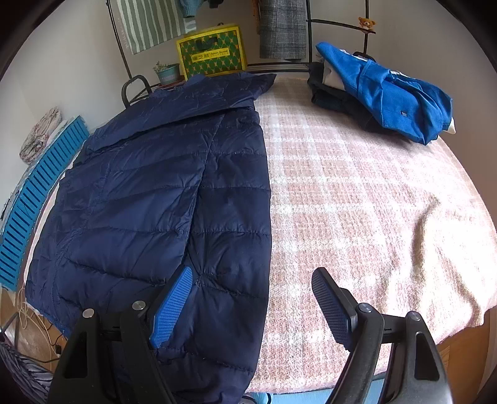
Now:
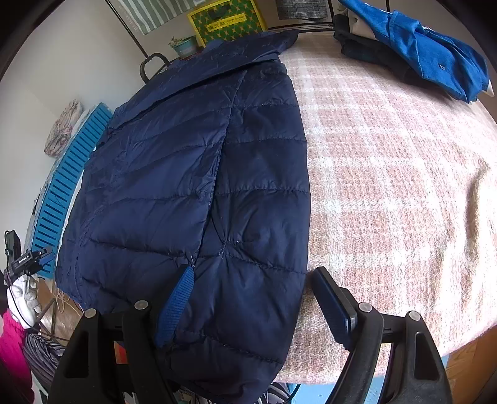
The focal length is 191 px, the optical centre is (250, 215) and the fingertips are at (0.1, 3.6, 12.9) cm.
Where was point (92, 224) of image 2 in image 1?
[70, 246]
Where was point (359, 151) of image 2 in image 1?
[315, 199]
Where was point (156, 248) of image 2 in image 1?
[137, 275]
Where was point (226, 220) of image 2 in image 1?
[201, 256]
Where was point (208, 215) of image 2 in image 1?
[185, 250]
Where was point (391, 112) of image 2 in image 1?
[349, 161]
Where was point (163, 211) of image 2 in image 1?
[144, 243]
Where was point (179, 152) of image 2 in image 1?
[159, 190]
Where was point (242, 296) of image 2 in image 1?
[217, 318]
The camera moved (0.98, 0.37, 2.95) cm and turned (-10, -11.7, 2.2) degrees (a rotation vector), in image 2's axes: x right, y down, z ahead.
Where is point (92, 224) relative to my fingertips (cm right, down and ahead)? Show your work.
In image 1: (70, 246)
Lens distortion: too large to triangulate
Depth by eye ≈ 19.5 cm
Right of the camera ≈ -21.8 cm
Down from the camera ≈ 1.3 cm
From the fingertips = (right, down, depth) - fingertips = (-21.8, 1.3, 19.5) - (0.1, 3.6, 12.9) = (-21.9, -2.3, 6.6) cm
Between the fingers? no
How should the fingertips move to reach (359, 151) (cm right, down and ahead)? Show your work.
In image 1: (315, 199)
Lens distortion: too large to triangulate
Depth by eye ≈ 14.1 cm
Right of the camera ≈ 9.7 cm
Down from the camera ≈ -5.6 cm
From the fingertips = (right, down, depth) - fingertips = (9.7, -5.6, 14.1) - (0.1, 3.6, 12.9) = (9.6, -9.2, 1.2) cm
Between the fingers? no
